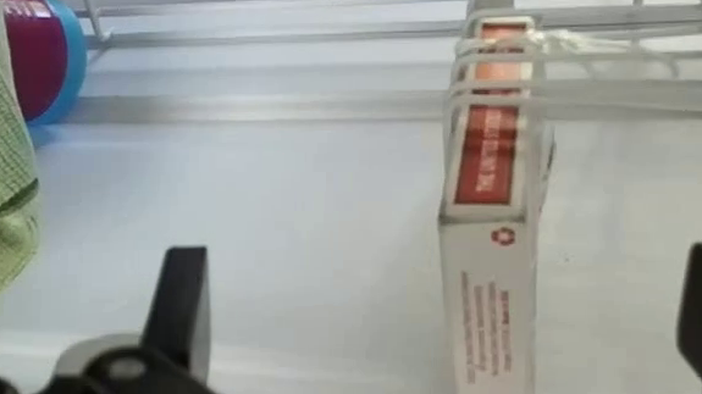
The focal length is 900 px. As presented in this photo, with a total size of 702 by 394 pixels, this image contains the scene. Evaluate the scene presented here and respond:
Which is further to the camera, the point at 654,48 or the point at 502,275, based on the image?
the point at 654,48

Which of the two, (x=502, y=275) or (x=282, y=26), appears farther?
(x=282, y=26)

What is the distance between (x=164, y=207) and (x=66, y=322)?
0.074m

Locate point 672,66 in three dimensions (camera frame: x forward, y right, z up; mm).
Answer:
(437, 151, 62)

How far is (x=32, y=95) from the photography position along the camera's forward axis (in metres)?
0.443

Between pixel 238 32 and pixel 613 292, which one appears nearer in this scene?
pixel 613 292

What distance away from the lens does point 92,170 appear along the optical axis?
43.3cm

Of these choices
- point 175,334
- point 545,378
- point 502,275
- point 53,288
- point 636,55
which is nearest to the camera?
point 175,334

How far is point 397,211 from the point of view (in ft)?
1.244

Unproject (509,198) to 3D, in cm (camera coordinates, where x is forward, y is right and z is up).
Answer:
(20.7, 3.6, 0.0)

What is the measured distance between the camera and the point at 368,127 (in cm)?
42.8

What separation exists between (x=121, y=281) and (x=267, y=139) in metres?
0.107

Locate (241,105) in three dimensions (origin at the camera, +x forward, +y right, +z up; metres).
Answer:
(0.456, -0.057, 0.047)

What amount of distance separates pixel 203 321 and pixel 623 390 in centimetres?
19.3

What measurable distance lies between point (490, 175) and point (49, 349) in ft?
0.674

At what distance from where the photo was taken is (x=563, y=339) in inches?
12.40

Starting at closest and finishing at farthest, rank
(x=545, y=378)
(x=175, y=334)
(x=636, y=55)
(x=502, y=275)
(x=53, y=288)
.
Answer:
(x=175, y=334) → (x=502, y=275) → (x=545, y=378) → (x=53, y=288) → (x=636, y=55)

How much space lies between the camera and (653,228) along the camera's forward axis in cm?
35.4

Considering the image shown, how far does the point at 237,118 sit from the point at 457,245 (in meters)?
0.253

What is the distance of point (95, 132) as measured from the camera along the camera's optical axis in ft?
1.507

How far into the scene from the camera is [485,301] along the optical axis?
0.751 feet

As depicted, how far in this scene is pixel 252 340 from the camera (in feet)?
1.080

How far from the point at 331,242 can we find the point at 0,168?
14.1cm
